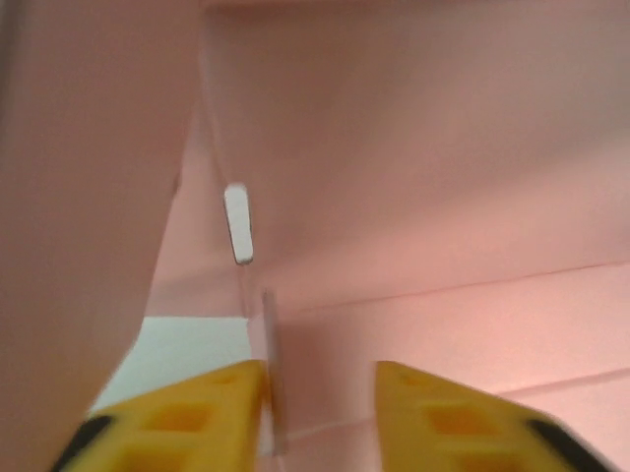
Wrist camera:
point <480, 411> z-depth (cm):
6.7
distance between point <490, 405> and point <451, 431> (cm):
0.9
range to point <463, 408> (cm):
6.9
